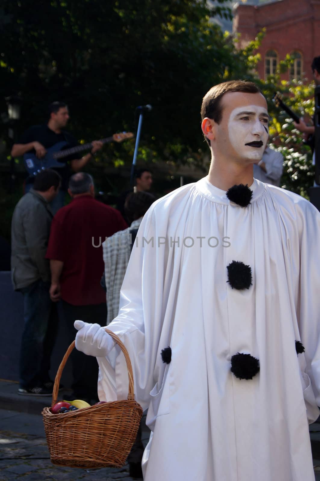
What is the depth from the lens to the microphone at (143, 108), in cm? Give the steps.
Edge pixels: (136, 108), (152, 107)
Actual span across the view ≈ 22.2 cm
Span in pixels = √((152 - 136)² + (108 - 107)²) = 16 px
Focal length ≈ 680 px
Depth = focal length × actual span / span in pixels = 680 × 22.2 / 16 = 943.5 cm
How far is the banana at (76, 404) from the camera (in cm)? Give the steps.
Edge pixels: (63, 401), (89, 406)
Actual span across the view ≈ 15.0 cm
Span in pixels = √((89 - 63)² + (406 - 401)²) = 26 px
Depth = focal length × actual span / span in pixels = 680 × 15.0 / 26 = 392.3 cm
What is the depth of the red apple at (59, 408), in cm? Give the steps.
Edge pixels: (50, 409), (70, 404)
Actual span across the view ≈ 10.1 cm
Span in pixels = √((70 - 50)² + (409 - 404)²) = 21 px
Depth = focal length × actual span / span in pixels = 680 × 10.1 / 21 = 327.0 cm
